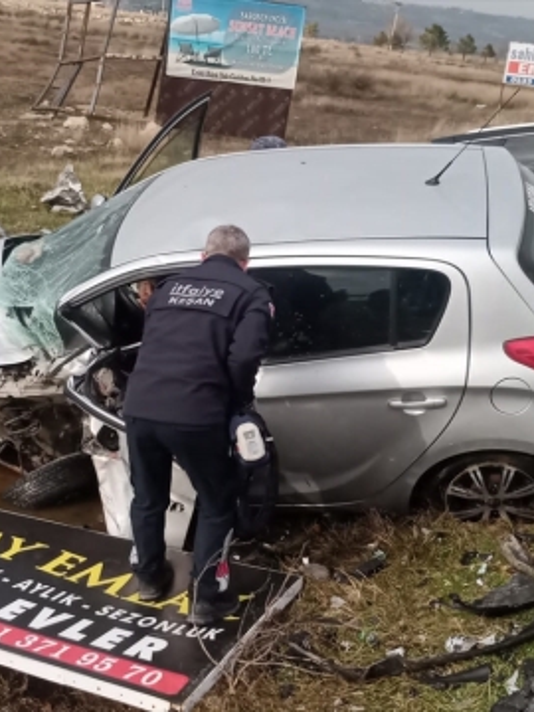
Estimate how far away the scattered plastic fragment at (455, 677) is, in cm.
376.4
